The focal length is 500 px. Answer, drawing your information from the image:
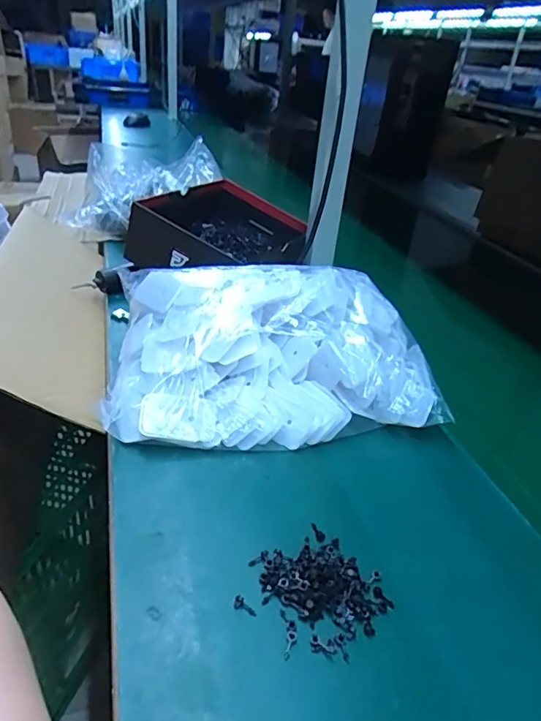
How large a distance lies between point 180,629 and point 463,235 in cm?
116.6

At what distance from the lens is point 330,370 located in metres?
0.54

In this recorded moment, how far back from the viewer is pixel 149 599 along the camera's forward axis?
1.142 ft

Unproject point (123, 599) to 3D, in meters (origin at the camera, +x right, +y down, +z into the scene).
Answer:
(-0.101, 0.165, 0.345)

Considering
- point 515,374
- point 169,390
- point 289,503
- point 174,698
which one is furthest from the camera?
point 515,374

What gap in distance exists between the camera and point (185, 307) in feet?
1.82

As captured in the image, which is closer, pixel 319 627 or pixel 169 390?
pixel 319 627

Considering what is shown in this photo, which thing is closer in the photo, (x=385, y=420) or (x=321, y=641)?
(x=321, y=641)

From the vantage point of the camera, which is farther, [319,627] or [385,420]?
[385,420]

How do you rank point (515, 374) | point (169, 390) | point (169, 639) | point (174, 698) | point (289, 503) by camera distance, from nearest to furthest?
point (174, 698), point (169, 639), point (289, 503), point (169, 390), point (515, 374)

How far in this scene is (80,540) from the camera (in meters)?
1.16

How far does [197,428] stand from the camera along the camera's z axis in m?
0.48

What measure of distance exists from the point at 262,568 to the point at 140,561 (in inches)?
3.57

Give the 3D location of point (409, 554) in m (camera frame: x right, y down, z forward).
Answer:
(0.112, 0.155, 0.401)

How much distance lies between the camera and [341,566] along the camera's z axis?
379 mm

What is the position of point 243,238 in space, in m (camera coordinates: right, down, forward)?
(-0.044, -0.202, 0.830)

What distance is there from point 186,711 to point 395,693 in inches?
5.07

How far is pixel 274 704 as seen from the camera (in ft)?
0.99

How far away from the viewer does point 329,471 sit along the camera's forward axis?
18.94 inches

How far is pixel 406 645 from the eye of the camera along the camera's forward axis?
1.117 ft

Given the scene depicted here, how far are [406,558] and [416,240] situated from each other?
1197mm

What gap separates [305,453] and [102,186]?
674mm

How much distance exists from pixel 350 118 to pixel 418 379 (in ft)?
1.23
